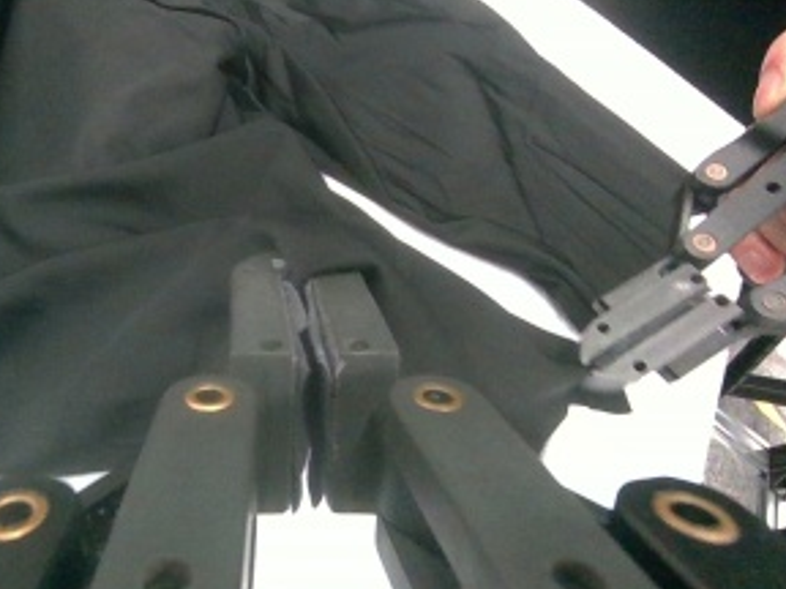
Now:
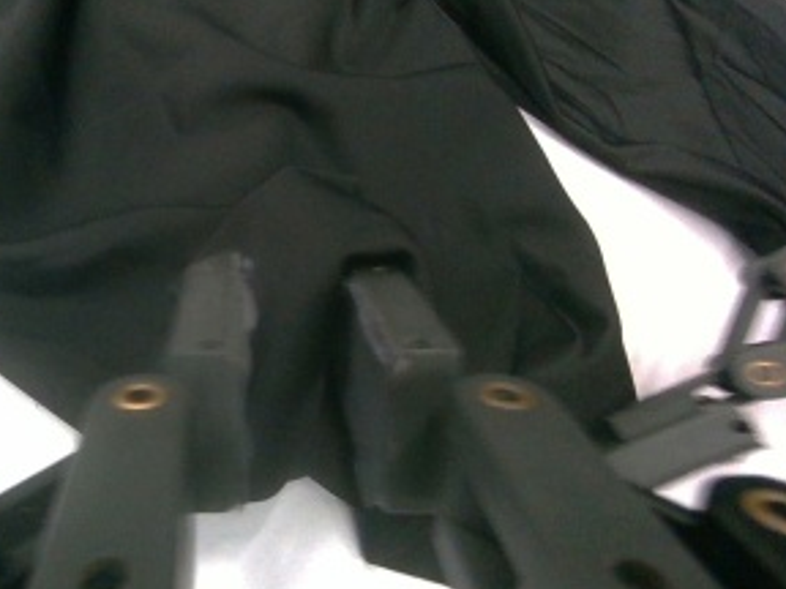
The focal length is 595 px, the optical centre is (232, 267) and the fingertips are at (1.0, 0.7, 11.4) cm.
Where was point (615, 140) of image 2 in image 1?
[440, 217]
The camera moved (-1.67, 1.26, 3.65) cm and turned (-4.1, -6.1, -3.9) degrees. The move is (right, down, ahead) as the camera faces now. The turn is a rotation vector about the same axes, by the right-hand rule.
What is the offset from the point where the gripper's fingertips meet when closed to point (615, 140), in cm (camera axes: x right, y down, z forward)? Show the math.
In image 1: (440, 217)
Lens distortion: small
With the camera's turn undone = (440, 217) rotated by (4.1, 6.1, 3.9) degrees = (521, 188)
Disparity in x = 521 - 615 = -94 px
Pixels from centre = 521 - 232 = 289 px
Depth = (focal length * move right - pixels from centre * move ahead) / disparity = (595 * (-1.67) - 289 * 3.65) / (-94) = (-993.65 - 1054.85) / (-94) = -2048.5 / (-94) = 21.8 cm
Right of the camera = (x - centre x) * depth / focal length = (615 - 232) * 21.8 / 595 = 14.0 cm
Down from the camera = (y - centre y) * depth / focal length = (140 - 267) * 21.8 / 595 = -4.7 cm
Offset = (right, down, depth) - fingertips = (14.0, -4.7, 21.8) - (1.0, 0.7, 11.4) = (13.0, -5.4, 10.4) cm
Between the fingers? no
